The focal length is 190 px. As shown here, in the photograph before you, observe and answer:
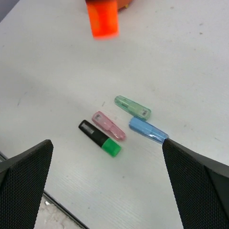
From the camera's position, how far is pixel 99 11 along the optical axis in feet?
0.59

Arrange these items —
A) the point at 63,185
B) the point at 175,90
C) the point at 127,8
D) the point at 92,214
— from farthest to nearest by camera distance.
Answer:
the point at 127,8
the point at 175,90
the point at 63,185
the point at 92,214

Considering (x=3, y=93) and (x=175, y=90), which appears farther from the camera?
(x=3, y=93)

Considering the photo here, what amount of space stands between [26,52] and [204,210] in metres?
0.57

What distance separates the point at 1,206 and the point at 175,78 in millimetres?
404

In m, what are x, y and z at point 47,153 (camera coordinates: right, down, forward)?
(-0.049, 0.029, 0.136)

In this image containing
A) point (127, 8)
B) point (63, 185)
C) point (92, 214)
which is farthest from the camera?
point (127, 8)

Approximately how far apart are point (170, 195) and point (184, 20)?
0.41 metres

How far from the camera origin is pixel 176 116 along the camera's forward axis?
390mm

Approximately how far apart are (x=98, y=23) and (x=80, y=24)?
0.38 metres

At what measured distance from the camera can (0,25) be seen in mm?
585

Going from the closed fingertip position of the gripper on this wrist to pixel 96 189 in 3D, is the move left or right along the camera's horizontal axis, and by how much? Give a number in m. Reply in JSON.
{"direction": "left", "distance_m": 0.031}

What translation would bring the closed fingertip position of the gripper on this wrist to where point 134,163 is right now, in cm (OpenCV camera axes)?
(4.6, 7.6, 22.2)

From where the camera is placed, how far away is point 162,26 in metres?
0.47

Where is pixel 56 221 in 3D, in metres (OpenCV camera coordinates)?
(-0.111, 0.207, 0.352)

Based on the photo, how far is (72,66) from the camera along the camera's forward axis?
47.9 centimetres

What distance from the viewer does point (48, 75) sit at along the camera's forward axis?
48.2 cm

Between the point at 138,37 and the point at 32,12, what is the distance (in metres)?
0.35

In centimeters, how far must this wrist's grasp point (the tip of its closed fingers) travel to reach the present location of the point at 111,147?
23.1

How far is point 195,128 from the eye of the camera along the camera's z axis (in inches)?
14.77

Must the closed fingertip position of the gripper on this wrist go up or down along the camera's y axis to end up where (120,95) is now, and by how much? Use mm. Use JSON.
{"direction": "up", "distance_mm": 63}

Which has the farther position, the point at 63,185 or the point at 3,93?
the point at 3,93

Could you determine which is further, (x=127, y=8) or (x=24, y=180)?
(x=127, y=8)

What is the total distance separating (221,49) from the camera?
1.388 feet

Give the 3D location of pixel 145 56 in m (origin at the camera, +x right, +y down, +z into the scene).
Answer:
(0.073, -0.138, 0.452)

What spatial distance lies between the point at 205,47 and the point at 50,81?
38.0 cm

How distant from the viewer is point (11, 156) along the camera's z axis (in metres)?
0.42
